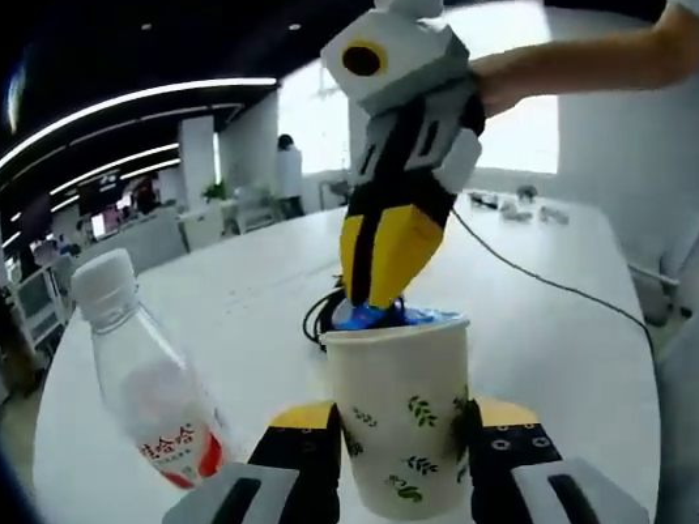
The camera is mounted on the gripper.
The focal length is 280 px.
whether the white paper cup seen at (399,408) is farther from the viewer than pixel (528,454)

yes

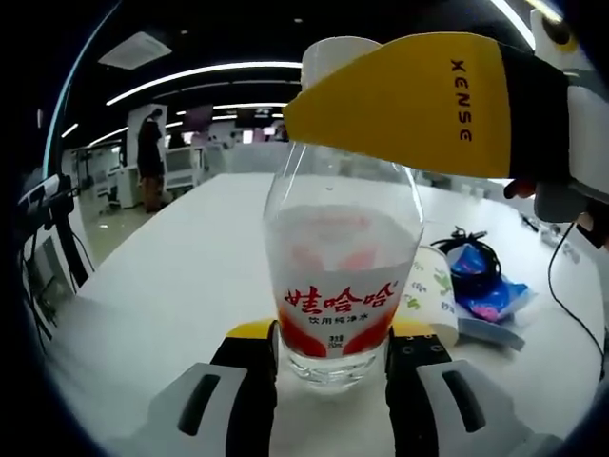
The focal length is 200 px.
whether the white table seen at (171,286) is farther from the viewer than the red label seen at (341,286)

yes

